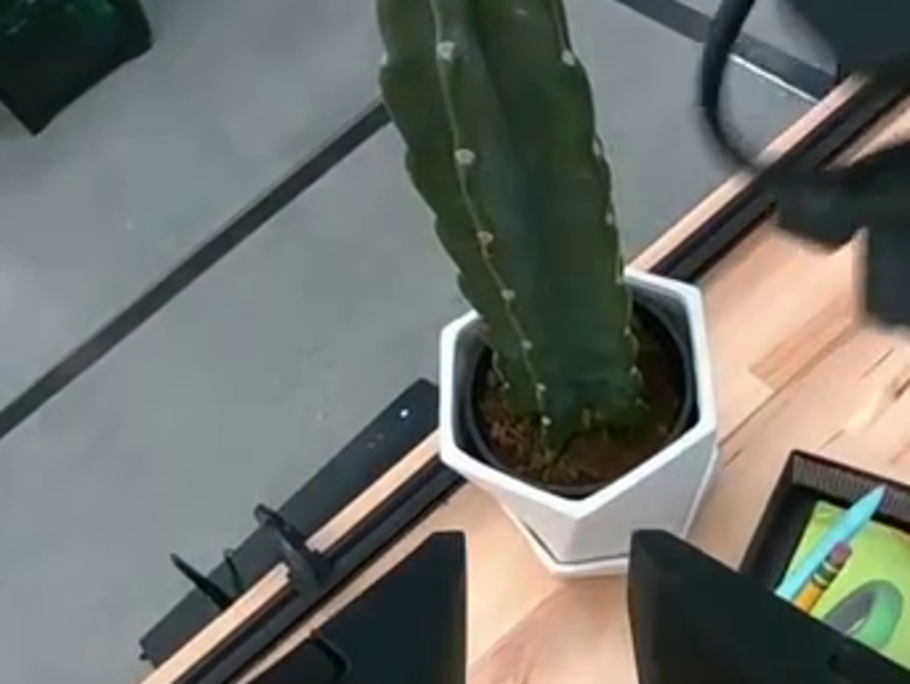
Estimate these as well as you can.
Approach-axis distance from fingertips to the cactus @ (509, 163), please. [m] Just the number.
0.19

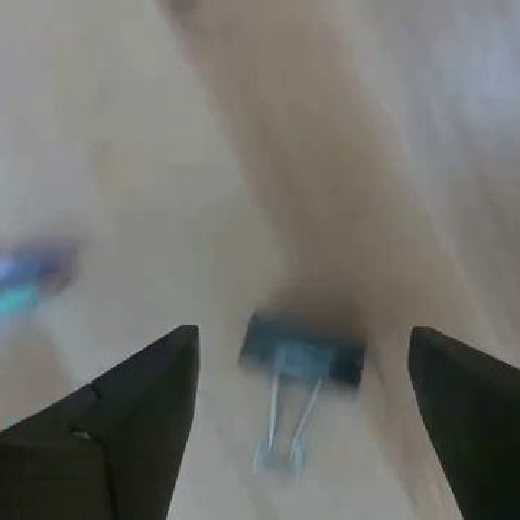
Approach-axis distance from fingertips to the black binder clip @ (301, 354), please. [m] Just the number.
0.02

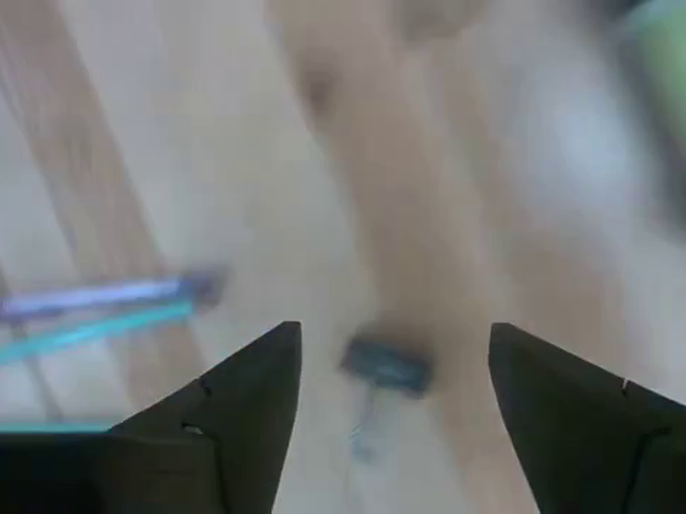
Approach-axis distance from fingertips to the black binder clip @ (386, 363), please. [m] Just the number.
0.06

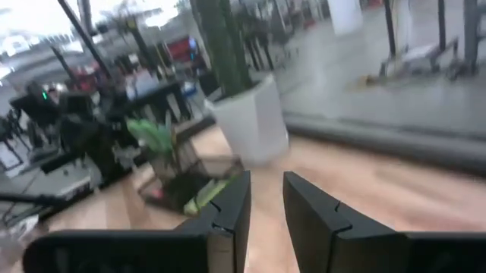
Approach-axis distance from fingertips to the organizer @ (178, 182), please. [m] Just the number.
0.30

